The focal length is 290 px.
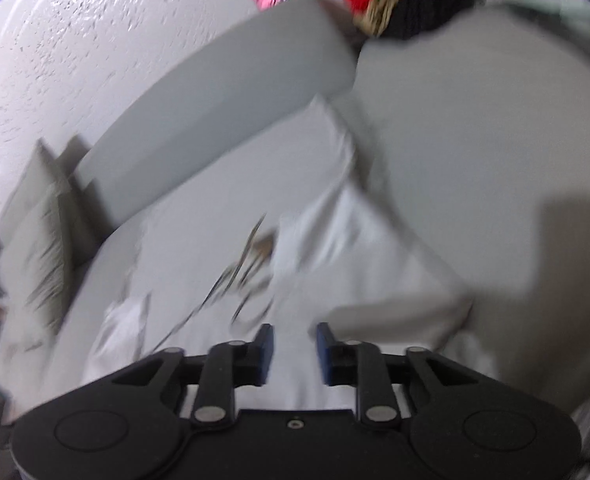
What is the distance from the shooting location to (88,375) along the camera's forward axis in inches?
13.57

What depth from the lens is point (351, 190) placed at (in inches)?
12.56

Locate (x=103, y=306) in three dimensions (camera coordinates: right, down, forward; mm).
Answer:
(-384, 127, 483)

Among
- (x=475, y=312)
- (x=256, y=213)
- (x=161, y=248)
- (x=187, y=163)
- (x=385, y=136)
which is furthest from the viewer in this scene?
(x=187, y=163)

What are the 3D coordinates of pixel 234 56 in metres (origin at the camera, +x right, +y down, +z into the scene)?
(-0.120, -0.370, 0.492)

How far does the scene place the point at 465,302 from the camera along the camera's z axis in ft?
0.485

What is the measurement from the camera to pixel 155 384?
0.200 feet

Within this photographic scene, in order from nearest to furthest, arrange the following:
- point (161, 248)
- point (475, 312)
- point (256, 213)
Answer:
point (475, 312) → point (256, 213) → point (161, 248)

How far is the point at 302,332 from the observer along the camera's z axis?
0.695ft

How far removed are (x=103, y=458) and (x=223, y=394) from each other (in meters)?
0.033

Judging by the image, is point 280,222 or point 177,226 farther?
point 177,226

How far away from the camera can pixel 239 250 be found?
34.5 cm

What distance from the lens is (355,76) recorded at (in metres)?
0.485

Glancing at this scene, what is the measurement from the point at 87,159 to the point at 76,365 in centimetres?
58.0

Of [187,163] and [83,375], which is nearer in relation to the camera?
[83,375]

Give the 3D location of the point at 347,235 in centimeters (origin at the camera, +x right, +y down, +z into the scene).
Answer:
(4.9, -0.5, 26.7)

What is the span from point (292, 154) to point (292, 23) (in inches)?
11.12

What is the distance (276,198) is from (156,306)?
0.222 metres

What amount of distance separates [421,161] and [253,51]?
0.433 meters

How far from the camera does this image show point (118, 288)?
486 mm

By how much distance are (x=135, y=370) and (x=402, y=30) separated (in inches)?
19.00

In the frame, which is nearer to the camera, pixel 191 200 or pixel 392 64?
pixel 392 64

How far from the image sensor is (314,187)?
1.168 feet
